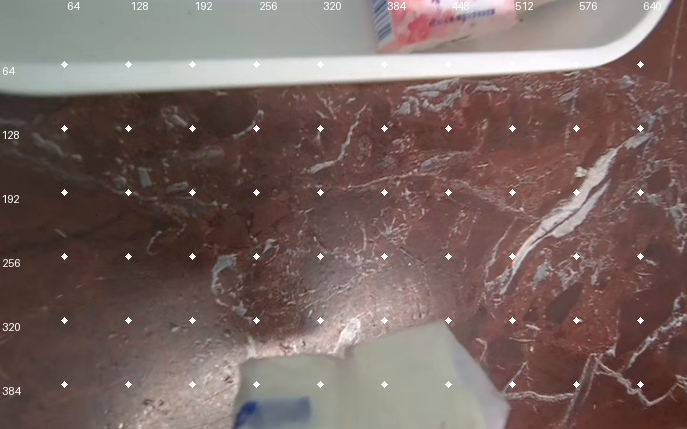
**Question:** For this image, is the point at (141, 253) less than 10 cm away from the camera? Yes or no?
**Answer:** no

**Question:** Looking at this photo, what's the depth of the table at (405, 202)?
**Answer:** 18.4 cm

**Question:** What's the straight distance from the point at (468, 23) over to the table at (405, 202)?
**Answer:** 7.4 cm

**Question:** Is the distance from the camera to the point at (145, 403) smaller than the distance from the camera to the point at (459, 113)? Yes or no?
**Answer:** yes

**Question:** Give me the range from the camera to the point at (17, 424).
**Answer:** 14.8 cm

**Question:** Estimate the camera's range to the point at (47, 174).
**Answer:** 14.2 cm

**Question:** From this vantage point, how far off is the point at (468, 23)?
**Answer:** 14.8 cm

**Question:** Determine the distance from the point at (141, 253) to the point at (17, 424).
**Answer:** 7.2 cm

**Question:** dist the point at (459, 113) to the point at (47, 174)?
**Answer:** 16.9 cm

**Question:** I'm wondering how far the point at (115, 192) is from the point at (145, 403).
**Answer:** 7.9 cm

